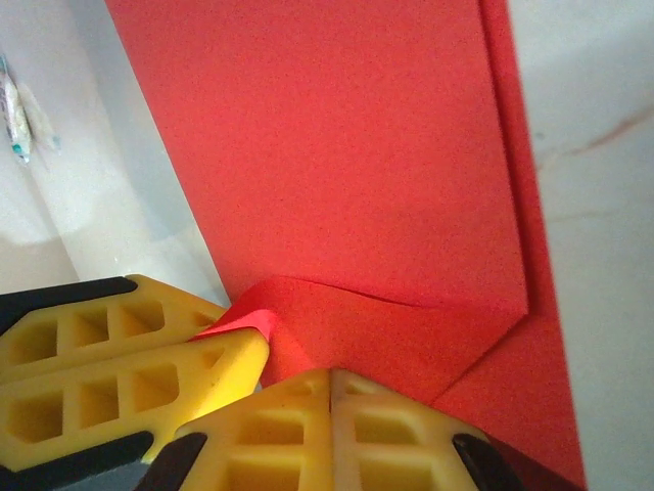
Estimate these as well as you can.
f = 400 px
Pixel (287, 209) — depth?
approximately 8 centimeters
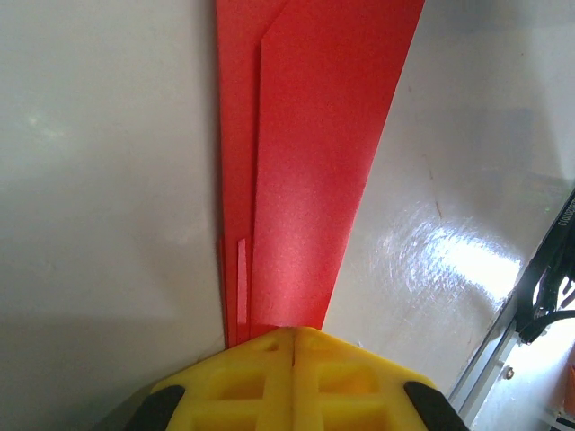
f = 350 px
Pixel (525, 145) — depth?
approximately 19 centimeters
